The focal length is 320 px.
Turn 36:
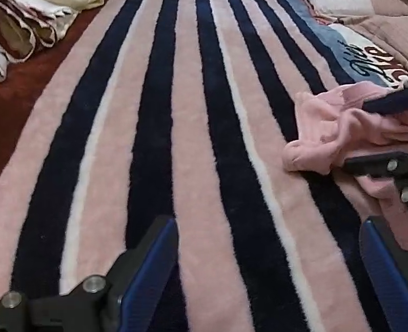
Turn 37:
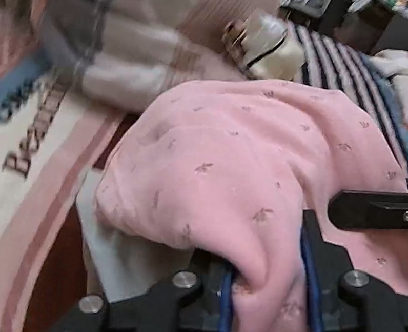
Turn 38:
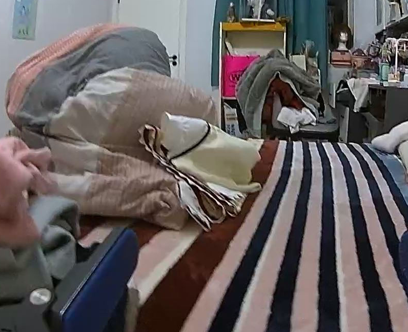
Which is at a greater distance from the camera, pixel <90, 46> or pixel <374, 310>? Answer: Of the pair pixel <90, 46> and pixel <374, 310>, the one farther out is pixel <90, 46>.
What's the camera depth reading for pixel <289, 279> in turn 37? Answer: The z-distance from the camera to pixel <289, 279> in turn 37 is 9.0 centimeters.
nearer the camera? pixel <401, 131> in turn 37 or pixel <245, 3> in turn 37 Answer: Of pixel <245, 3> in turn 37 and pixel <401, 131> in turn 37, the one nearer the lens is pixel <245, 3> in turn 37.
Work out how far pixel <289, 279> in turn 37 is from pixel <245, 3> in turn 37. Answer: Pixel <245, 3> in turn 37 lies at a distance from pixel <289, 279> in turn 37 of about 58.1 centimeters.
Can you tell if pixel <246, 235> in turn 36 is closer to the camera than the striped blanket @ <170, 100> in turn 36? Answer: Yes.
